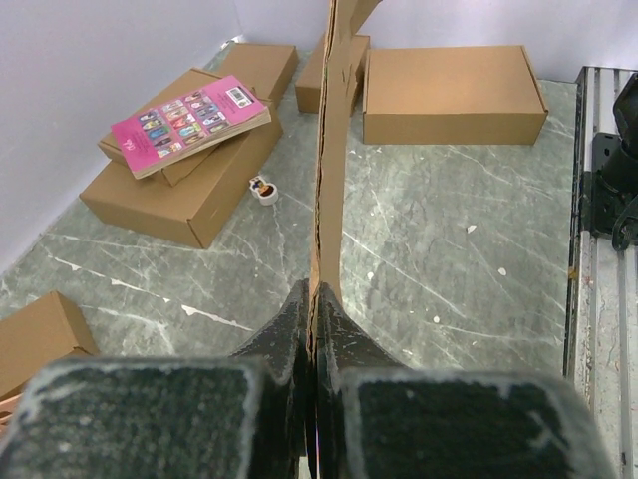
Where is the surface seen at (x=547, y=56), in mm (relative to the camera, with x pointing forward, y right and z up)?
(704, 419, 338)

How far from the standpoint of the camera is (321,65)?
68.2 centimetres

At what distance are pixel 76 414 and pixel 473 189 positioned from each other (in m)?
0.578

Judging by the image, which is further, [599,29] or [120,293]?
[599,29]

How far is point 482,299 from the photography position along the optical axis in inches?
17.88

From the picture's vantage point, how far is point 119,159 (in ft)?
1.797

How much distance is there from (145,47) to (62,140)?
0.226 meters

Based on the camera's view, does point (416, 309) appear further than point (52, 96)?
No

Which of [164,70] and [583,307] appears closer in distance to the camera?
[583,307]

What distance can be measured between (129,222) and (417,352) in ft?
1.389

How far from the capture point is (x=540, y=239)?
1.620ft

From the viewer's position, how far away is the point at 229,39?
88.7 centimetres

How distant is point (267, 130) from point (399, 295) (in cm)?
33.3

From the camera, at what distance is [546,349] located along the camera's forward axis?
415 mm

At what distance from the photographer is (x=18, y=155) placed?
21.24 inches

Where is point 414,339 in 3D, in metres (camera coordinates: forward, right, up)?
(0.435, 0.107, -0.109)

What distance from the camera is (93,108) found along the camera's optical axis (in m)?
0.626
